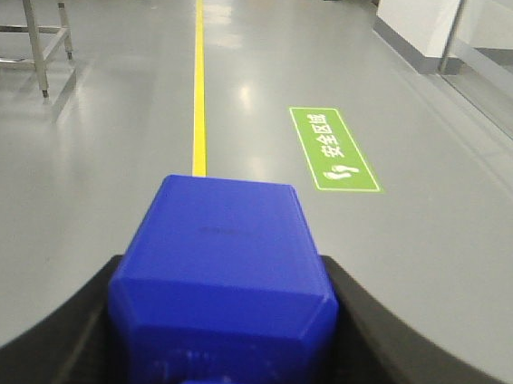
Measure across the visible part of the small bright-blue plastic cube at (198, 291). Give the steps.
True size ≈ 4.6 cm
Edge pixels: (109, 291), (333, 291)
Size in pixels = 333 − 109 = 224 px
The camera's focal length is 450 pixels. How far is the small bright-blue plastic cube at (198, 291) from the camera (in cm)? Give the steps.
Depth = focal length × true size ÷ size in pixels = 450 × 4.6 ÷ 224 = 9.2 cm
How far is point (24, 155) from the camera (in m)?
1.928
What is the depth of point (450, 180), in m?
1.962
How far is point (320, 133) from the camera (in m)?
2.243
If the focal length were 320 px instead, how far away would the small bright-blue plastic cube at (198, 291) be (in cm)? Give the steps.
Depth = focal length × true size ÷ size in pixels = 320 × 4.6 ÷ 224 = 6.6 cm
